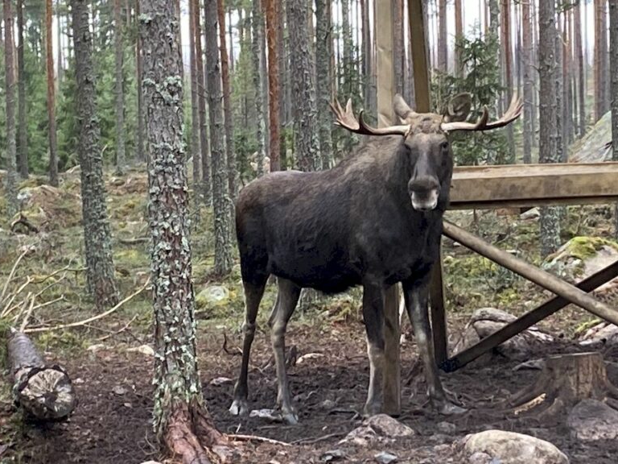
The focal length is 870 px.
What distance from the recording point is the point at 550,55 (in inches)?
578

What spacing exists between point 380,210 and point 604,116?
25335 millimetres

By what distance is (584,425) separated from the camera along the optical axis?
6325 mm

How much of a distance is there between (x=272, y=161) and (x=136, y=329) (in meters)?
4.27

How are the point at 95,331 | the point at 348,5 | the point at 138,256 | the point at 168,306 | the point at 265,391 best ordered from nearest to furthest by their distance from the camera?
the point at 168,306, the point at 265,391, the point at 95,331, the point at 138,256, the point at 348,5

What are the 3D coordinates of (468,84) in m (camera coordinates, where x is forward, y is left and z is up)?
(15.80, -2.91, 2.68)

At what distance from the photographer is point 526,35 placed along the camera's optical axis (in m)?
32.1

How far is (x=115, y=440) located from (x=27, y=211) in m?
20.3

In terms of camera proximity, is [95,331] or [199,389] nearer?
[199,389]

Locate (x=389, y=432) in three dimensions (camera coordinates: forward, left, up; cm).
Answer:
(641, -59, -148)

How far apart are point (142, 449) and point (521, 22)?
108 feet

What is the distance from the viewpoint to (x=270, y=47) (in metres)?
16.2

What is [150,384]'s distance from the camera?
8.79 meters

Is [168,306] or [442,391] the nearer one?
[168,306]

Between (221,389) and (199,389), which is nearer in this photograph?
(199,389)

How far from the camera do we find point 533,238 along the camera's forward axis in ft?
65.0

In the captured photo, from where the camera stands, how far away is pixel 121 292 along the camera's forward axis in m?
16.0

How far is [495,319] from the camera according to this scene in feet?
32.8

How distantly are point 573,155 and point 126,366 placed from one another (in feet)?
75.7

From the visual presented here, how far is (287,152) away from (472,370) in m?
18.1

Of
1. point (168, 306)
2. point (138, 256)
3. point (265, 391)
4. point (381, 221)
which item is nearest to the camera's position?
point (168, 306)

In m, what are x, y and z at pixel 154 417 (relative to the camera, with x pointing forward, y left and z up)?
(6.10, 1.08, -1.30)

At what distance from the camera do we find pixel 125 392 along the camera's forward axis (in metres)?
8.43
